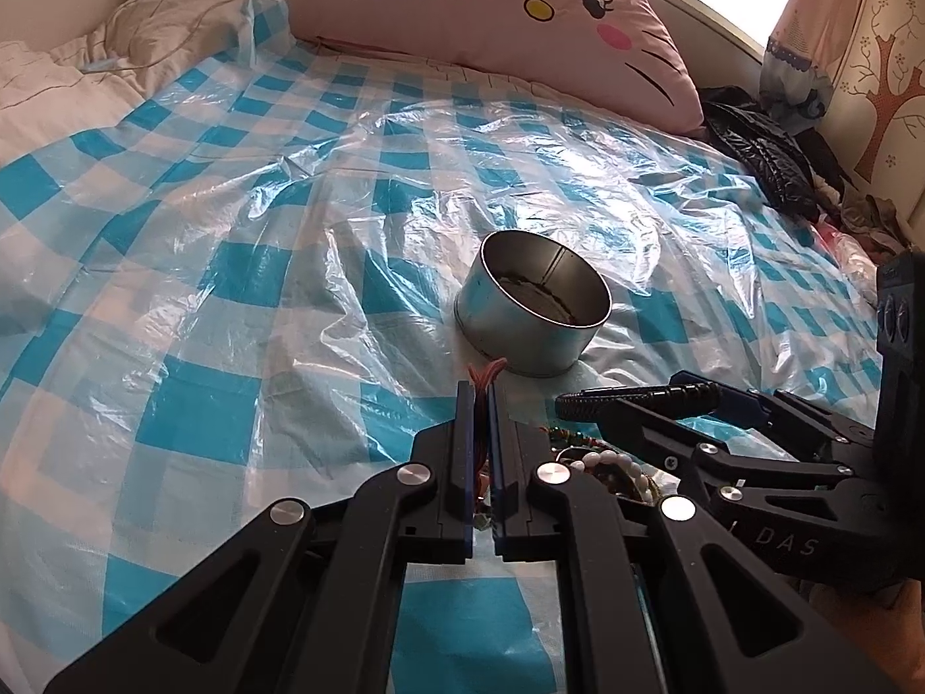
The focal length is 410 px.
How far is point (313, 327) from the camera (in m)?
0.221
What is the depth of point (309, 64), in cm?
63.5
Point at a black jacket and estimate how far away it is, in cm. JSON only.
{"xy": [765, 152], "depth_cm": 84.3}
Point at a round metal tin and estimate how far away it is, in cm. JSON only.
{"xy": [515, 340], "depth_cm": 24.5}
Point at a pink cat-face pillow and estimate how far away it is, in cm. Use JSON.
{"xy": [495, 7], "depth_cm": 73.2}
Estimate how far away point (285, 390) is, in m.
0.187
